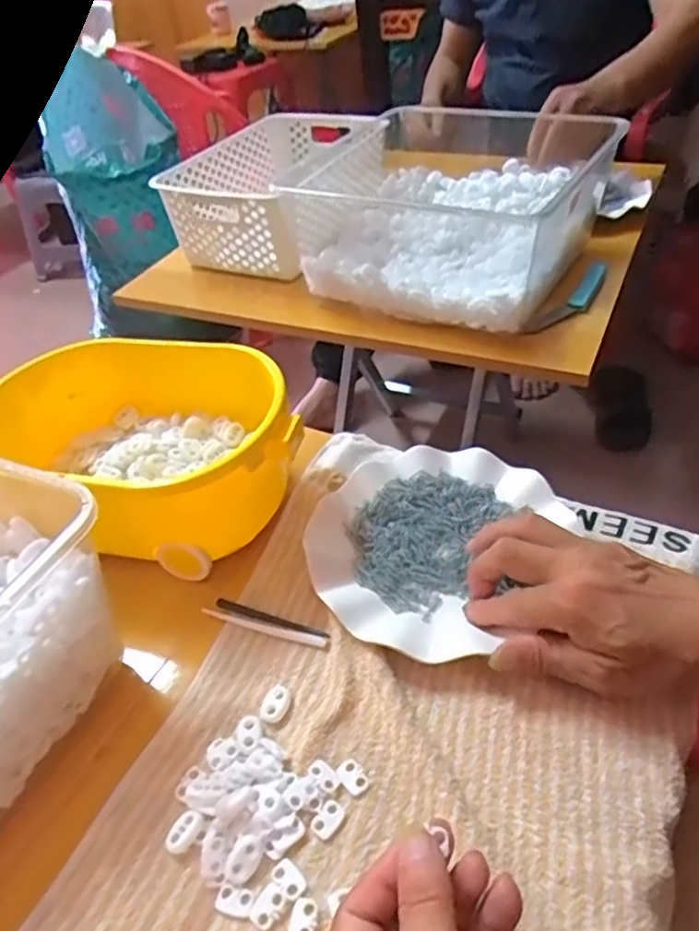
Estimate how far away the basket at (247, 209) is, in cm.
89.5
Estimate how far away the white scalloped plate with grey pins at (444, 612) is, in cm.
46.5
